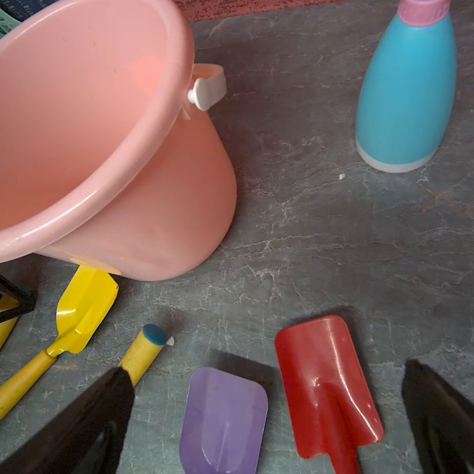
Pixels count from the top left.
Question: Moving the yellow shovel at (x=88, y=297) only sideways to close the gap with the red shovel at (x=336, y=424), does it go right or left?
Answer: Right

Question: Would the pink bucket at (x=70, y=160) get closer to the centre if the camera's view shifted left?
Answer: Yes

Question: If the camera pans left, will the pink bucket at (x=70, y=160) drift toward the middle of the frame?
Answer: Yes

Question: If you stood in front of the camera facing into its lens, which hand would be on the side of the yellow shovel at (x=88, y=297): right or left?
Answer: Right

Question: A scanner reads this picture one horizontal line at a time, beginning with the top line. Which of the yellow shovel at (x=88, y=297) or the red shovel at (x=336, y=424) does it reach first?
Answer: The yellow shovel

